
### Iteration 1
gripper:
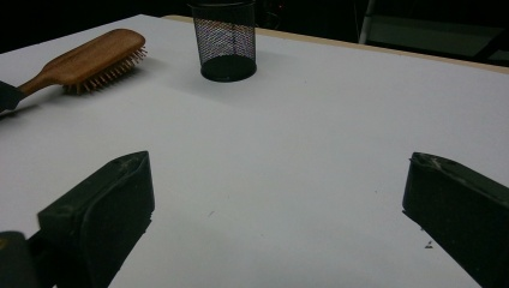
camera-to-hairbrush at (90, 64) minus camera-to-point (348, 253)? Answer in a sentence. From the viewpoint, the hairbrush at (90, 64) is farther than point (348, 253) by approximately 0.157 meters.
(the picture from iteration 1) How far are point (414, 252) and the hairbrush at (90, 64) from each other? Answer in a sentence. Point (414, 252) and the hairbrush at (90, 64) sit about 0.390 meters from each other.

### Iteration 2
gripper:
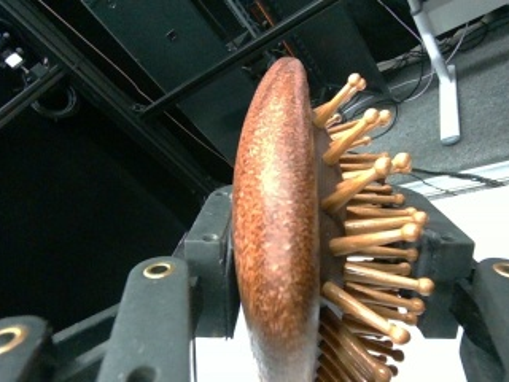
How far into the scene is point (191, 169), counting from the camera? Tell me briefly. Point (191, 169) sits 1.525 meters from the camera.

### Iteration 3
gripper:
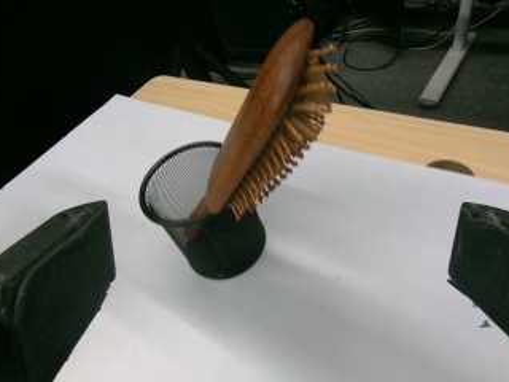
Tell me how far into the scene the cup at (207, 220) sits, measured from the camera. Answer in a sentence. The photo places the cup at (207, 220) at a depth of 0.253 meters.
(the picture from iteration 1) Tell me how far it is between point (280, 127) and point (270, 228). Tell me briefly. Straight-line distance, point (280, 127) to point (270, 228): 0.121 meters.
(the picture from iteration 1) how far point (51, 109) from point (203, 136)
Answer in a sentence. Measured in 3D, the distance from point (51, 109) to point (203, 136) is 0.205 meters.
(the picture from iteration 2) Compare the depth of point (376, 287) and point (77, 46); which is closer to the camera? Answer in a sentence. Comparing point (376, 287) with point (77, 46), the nearer to the camera is point (376, 287).
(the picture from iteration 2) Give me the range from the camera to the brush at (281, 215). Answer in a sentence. The distance between the lens and the brush at (281, 215) is 0.064 meters.
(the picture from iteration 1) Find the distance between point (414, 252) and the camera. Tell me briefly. The photo places point (414, 252) at a depth of 0.170 meters.
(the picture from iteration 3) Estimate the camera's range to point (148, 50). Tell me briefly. The distance from the camera to point (148, 50) is 1.568 meters.
